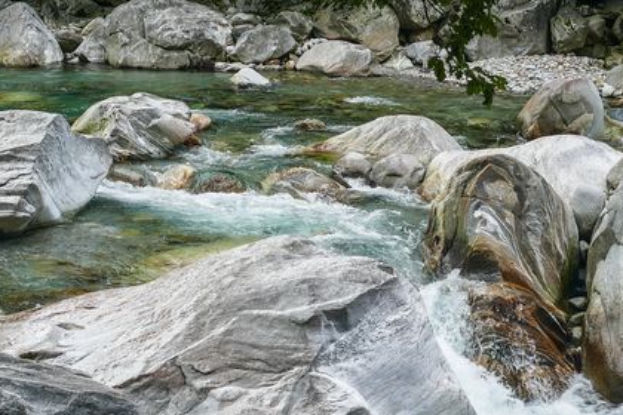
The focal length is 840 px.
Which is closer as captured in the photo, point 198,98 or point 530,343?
point 530,343

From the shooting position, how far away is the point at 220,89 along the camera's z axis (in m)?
18.2

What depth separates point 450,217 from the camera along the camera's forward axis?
7.61 meters

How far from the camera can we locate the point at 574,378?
606 cm

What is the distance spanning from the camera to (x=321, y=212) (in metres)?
9.54

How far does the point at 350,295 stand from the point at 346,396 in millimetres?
649

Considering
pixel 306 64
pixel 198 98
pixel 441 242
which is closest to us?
pixel 441 242

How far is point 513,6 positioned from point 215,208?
645 inches

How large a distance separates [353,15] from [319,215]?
49.5 feet

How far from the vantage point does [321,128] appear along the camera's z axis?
46.1 ft

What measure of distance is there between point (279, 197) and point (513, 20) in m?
15.3

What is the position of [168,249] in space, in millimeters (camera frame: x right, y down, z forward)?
(-1378, 408, 7944)

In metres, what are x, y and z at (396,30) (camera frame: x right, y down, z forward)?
(2.31, -4.84, 23.47)

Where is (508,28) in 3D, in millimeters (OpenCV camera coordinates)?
(5248, -4776, 23197)

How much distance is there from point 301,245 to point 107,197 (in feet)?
16.3

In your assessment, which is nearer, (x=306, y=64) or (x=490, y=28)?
(x=490, y=28)

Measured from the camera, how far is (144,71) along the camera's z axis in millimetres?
20812

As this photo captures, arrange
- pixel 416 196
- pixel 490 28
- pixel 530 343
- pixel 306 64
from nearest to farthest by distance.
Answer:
pixel 490 28
pixel 530 343
pixel 416 196
pixel 306 64

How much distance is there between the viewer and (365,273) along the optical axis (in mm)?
4897

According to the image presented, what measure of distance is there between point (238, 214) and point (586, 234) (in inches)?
142

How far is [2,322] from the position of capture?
5271 millimetres

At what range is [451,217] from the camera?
24.9ft

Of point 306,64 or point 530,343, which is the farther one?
point 306,64
